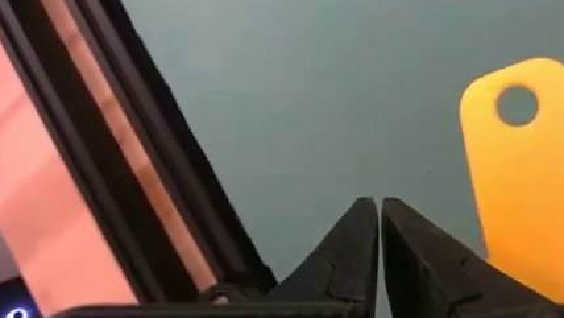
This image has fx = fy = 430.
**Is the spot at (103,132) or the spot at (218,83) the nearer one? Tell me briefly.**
Should be the spot at (218,83).

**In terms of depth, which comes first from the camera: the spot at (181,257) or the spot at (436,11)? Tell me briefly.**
The spot at (436,11) is the nearer one.

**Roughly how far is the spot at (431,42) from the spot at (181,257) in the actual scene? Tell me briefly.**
Approximately 16.4 cm.

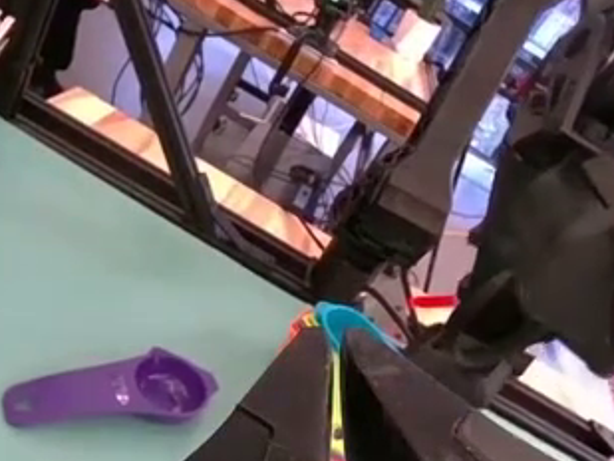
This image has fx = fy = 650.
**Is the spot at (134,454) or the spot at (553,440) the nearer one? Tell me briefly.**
Should be the spot at (134,454).

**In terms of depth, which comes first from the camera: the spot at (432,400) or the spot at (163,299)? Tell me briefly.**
The spot at (432,400) is the nearer one.

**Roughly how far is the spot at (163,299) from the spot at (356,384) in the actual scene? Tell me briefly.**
Approximately 44.0 cm.

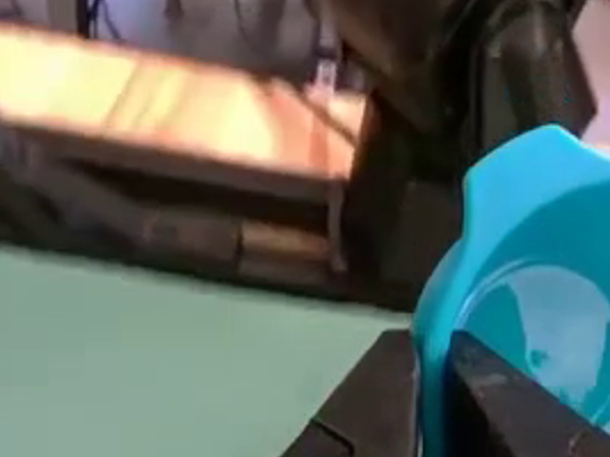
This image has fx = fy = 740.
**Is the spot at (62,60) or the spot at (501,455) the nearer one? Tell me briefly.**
Should be the spot at (501,455).

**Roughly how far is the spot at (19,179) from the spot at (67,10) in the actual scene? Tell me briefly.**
Approximately 117.5 cm.

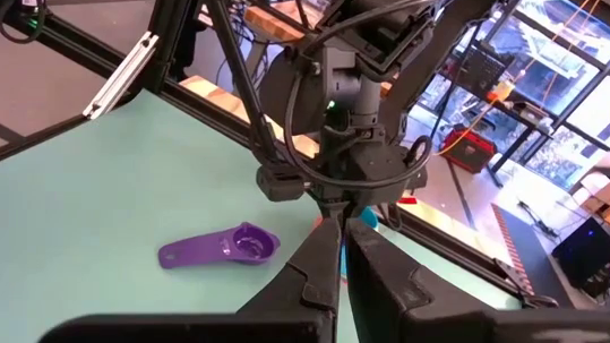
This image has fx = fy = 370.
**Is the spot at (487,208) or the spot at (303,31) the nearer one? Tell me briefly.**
Should be the spot at (303,31).

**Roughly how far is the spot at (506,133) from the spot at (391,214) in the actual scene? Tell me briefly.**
Approximately 364.3 cm.

